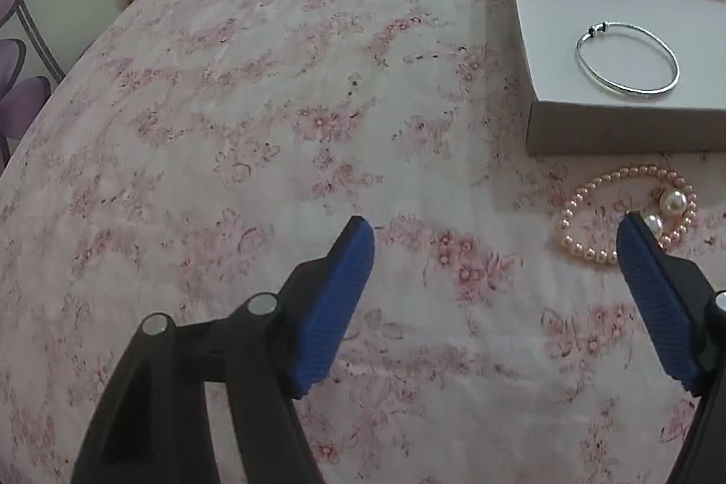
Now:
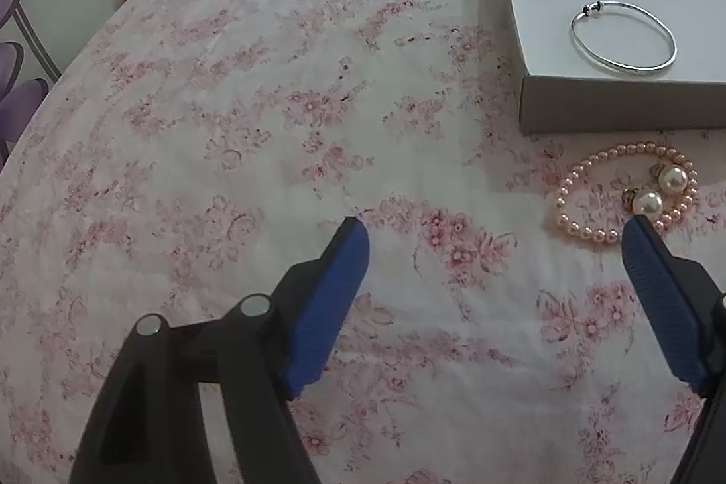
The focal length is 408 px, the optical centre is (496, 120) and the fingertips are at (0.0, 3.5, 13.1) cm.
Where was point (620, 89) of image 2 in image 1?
[625, 113]
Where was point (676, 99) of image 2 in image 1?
[678, 123]
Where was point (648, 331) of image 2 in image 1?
[646, 345]
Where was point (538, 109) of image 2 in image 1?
[544, 132]
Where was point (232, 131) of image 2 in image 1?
[241, 144]
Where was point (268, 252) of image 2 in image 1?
[279, 266]
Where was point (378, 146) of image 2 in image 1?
[388, 164]
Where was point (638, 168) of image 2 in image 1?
[639, 190]
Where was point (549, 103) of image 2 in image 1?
[555, 125]
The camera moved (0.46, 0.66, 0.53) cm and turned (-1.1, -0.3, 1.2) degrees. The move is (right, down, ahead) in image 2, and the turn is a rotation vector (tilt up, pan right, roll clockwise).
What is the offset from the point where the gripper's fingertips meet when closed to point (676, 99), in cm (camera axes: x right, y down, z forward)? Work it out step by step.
Same point in image 1: (678, 123)
Lens distortion: too large to triangulate
Depth by eye ≈ 18.0 cm
Right of the camera ≈ 8.5 cm
Down from the camera ≈ -1.0 cm
Offset = (right, down, depth) − fingertips = (8.5, -1.0, 18.0) − (0.0, 3.5, 13.1) = (8.5, -4.5, 4.9) cm
Between the fingers? no
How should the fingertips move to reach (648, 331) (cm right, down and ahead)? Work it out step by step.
Same point in image 1: (646, 345)
Lens distortion: too large to triangulate
Depth by eye ≈ 13.0 cm
Right of the camera ≈ 5.7 cm
Down from the camera ≈ 7.9 cm
Offset = (right, down, depth) − fingertips = (5.7, 7.9, 13.0) − (0.0, 3.5, 13.1) = (5.7, 4.4, -0.1) cm
Between the fingers? no
